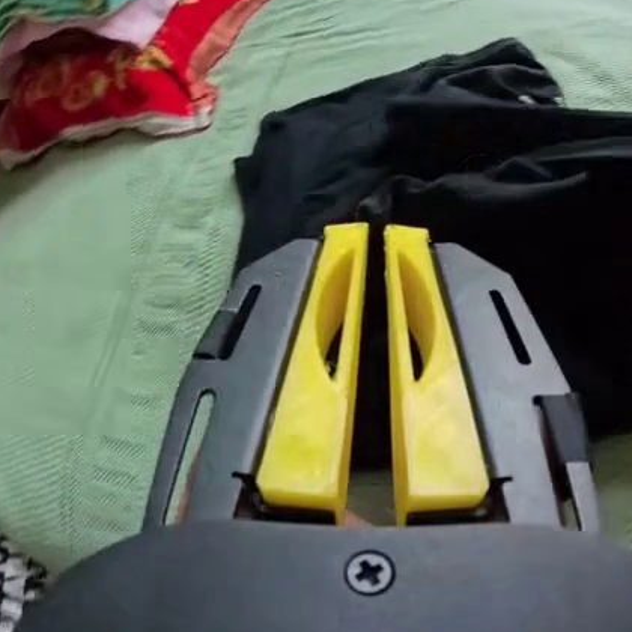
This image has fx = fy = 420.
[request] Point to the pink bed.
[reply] I can't answer that: there isn't a pink bed in the photo.
